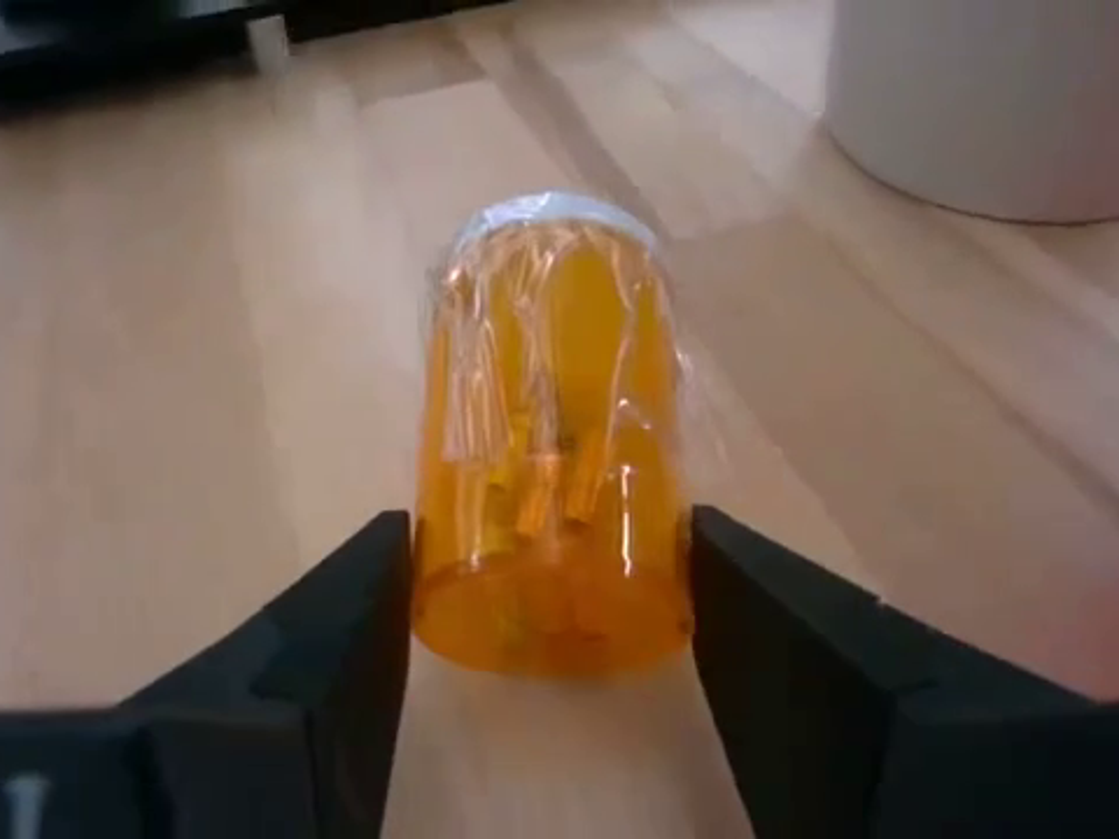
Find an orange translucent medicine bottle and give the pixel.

549,443

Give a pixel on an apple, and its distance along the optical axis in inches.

apple not visible

